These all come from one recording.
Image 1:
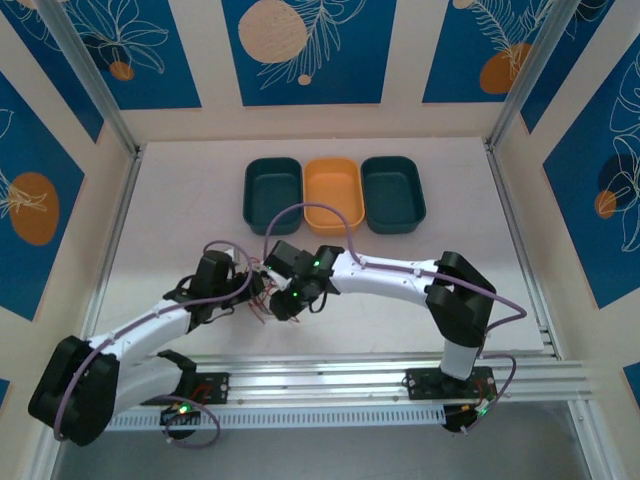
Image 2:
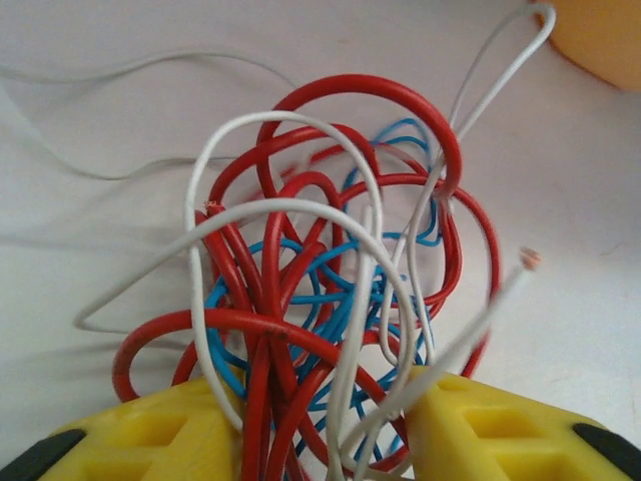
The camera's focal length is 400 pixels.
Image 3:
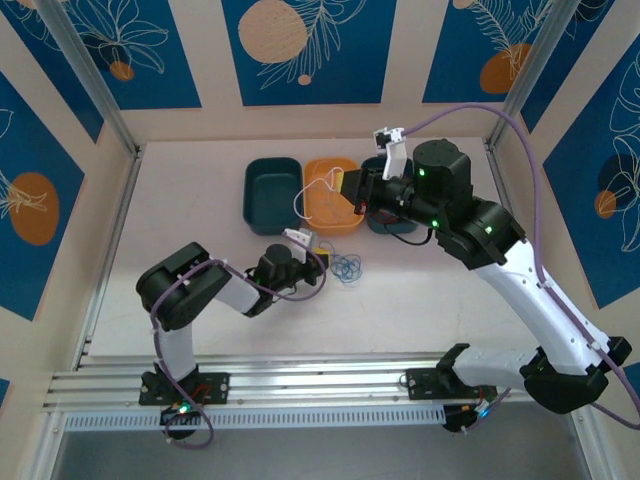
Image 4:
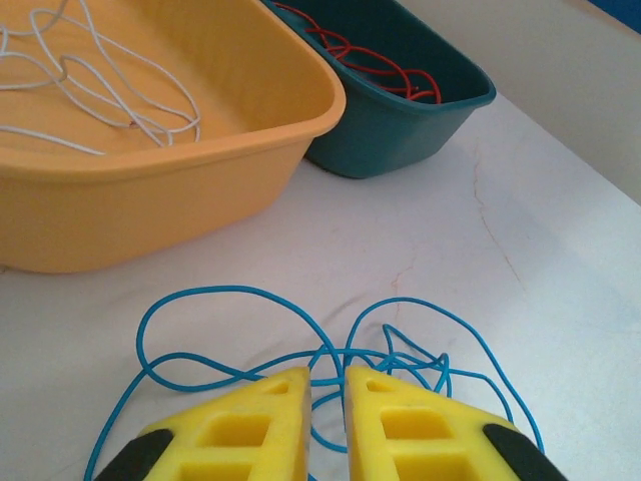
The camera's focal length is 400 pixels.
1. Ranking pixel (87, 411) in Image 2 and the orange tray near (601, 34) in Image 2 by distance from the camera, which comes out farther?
The orange tray near (601, 34) in Image 2.
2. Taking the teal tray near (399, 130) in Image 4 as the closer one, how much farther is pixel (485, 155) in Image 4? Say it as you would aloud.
Fifteen centimetres.
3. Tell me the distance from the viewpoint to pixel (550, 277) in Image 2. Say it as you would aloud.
Twenty-one centimetres.
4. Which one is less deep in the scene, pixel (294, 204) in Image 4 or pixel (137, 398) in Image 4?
Pixel (137, 398) in Image 4.
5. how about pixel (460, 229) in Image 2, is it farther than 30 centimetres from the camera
No.
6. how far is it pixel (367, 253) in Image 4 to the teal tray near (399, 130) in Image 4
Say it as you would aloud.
Seven centimetres.
